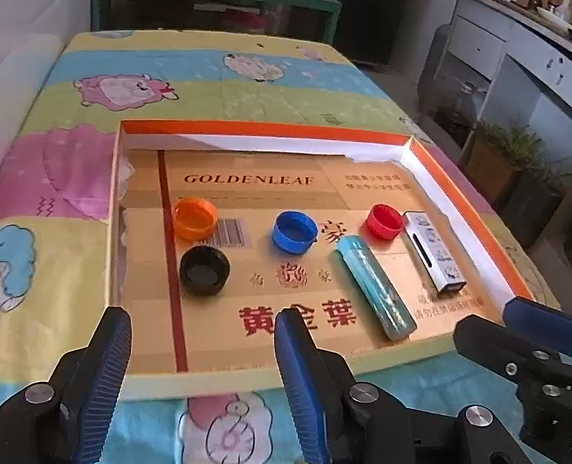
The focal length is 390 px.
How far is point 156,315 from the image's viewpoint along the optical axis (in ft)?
0.705

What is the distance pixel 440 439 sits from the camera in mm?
71

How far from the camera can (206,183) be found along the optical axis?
31.2cm

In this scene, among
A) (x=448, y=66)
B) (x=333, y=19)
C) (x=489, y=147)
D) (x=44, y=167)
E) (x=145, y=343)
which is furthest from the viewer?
(x=448, y=66)

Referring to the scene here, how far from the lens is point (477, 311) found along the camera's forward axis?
286 millimetres

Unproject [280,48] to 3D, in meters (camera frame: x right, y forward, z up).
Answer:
(0.000, 0.646, 0.323)

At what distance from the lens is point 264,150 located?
0.364 metres

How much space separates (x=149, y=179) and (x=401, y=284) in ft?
0.694

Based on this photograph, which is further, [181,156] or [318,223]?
[181,156]

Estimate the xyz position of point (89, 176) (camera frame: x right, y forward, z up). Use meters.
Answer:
(-0.158, 0.289, 0.045)

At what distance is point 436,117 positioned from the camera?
5.597ft

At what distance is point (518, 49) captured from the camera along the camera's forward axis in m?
1.150

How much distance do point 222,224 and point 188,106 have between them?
0.198 metres

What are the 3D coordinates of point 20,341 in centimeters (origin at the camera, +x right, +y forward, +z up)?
(-14.4, 17.7, -6.4)

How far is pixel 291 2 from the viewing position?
1.131 m

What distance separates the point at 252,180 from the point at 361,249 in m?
0.110

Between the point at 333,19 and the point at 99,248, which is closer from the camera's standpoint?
the point at 99,248

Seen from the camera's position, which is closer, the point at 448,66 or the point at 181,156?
the point at 181,156

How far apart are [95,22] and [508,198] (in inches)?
61.80

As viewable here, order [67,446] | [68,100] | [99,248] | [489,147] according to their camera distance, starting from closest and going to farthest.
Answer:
[67,446] → [99,248] → [68,100] → [489,147]

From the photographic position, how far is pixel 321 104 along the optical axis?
495 millimetres

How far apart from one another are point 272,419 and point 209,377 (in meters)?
0.048

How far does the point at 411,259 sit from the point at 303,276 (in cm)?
10.0
